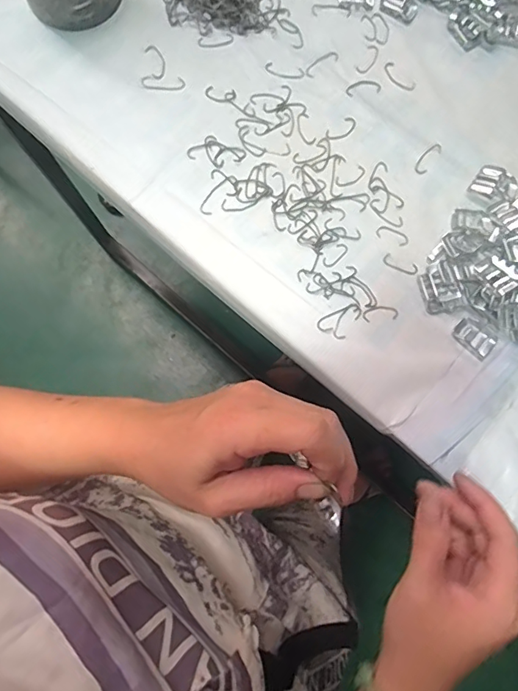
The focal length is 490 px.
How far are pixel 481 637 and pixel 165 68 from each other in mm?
542

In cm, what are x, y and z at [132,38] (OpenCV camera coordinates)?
(-13.2, -32.2, 50.2)

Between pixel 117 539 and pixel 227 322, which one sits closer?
pixel 117 539

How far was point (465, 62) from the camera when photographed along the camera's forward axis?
0.494 m

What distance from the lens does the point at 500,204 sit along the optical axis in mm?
460

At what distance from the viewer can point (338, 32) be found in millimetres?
504

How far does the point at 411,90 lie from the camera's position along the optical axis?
0.491 metres

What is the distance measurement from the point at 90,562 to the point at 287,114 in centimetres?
43.4

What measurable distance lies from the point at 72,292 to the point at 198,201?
3.073 ft

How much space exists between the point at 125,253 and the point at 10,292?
359mm

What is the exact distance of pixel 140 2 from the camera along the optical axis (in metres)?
0.512

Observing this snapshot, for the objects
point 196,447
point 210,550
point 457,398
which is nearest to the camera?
point 196,447

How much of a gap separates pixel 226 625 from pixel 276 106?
45.4cm

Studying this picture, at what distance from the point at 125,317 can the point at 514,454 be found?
102.8 cm

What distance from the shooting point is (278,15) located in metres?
0.507

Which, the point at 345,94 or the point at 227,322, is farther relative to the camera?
the point at 227,322

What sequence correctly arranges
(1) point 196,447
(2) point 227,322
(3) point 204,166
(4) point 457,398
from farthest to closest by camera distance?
1. (2) point 227,322
2. (3) point 204,166
3. (4) point 457,398
4. (1) point 196,447

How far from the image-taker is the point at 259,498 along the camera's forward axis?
0.249 metres

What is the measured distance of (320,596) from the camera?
49.1cm

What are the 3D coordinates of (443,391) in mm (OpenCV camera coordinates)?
(165, 41, 431)

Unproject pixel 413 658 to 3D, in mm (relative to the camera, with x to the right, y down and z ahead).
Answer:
(85, 172, 273)

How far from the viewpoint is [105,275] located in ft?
4.272
